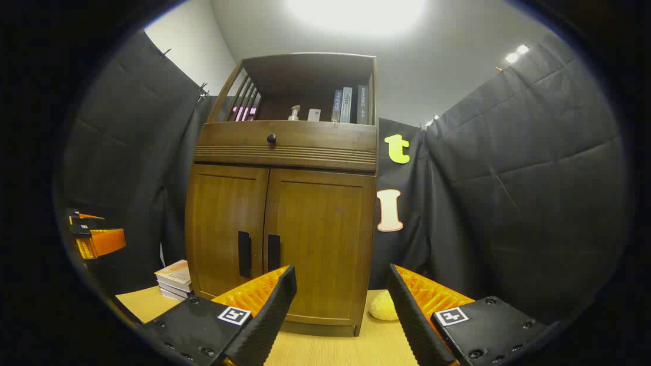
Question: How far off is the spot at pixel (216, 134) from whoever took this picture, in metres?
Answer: 0.505 metres

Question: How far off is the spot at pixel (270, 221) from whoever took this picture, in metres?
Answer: 0.455 metres

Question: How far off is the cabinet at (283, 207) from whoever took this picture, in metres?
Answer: 0.461 metres

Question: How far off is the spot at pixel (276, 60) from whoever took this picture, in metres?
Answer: 0.643 metres

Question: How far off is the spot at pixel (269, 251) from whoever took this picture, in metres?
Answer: 0.431 metres

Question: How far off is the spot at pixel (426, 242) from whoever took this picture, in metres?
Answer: 1.061 metres

